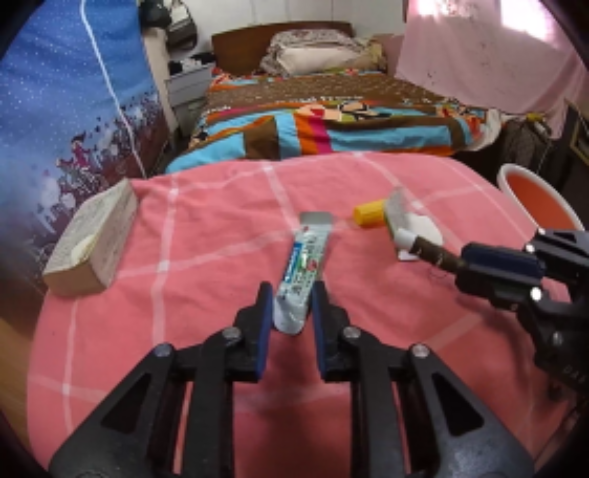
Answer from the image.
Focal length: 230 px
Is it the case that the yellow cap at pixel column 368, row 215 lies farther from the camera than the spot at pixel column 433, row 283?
Yes.
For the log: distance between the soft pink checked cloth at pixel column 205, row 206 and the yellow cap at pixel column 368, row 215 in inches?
5.4 inches.
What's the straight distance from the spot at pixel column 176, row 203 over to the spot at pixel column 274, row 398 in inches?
7.3 inches.
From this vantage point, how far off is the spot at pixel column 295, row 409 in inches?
3.2 inches.
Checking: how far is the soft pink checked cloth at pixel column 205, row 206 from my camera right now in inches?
7.6 inches.
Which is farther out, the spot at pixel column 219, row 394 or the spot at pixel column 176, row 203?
The spot at pixel column 176, row 203.
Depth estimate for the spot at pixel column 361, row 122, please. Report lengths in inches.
19.3 inches.
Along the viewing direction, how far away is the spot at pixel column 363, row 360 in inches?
2.5 inches.
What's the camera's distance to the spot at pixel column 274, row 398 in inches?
3.4 inches.
